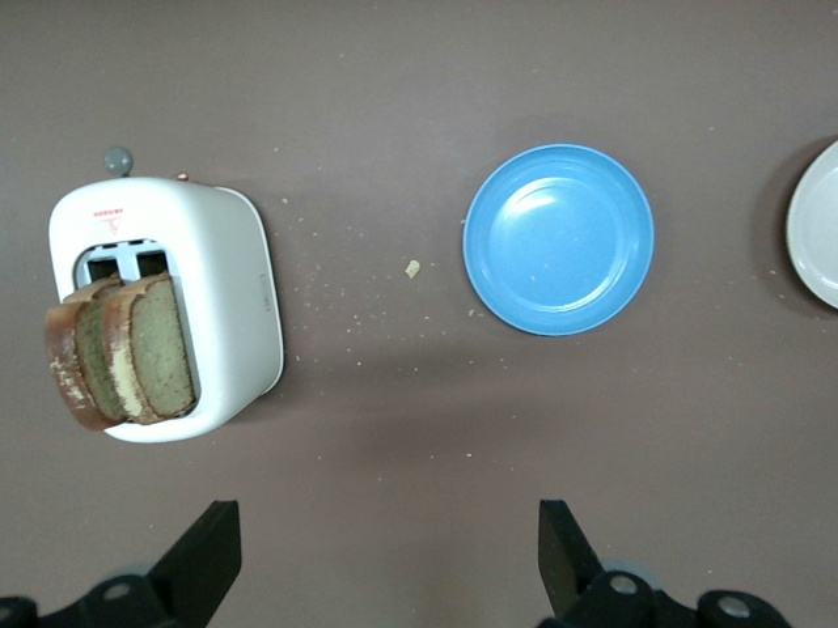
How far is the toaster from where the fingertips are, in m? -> 0.348
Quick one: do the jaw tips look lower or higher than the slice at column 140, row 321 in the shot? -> lower
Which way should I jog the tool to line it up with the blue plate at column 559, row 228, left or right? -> right
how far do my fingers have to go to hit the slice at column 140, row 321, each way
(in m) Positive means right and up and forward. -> -0.192, +0.044, +0.200
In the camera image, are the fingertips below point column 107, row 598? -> no
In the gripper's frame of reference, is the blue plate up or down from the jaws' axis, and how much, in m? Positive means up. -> +0.126
